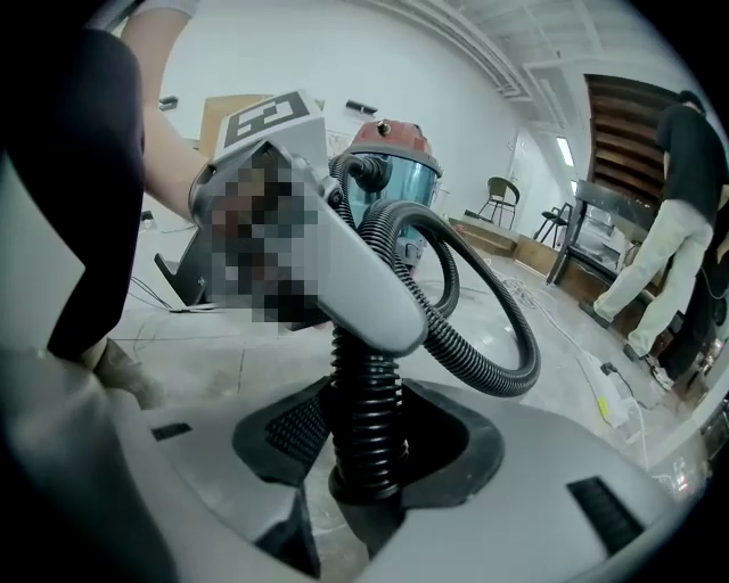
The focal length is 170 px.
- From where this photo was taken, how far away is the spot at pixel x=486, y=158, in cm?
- About 189 cm.
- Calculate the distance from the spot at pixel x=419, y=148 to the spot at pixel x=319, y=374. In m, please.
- It's about 0.54 m.
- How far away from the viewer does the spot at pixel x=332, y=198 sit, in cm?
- It's roughly 13 cm from the lens.
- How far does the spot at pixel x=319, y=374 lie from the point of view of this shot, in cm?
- Approximately 20 cm.
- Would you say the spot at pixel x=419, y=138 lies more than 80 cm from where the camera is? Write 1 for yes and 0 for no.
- 0
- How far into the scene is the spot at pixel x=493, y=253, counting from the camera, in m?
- That's 1.40 m.
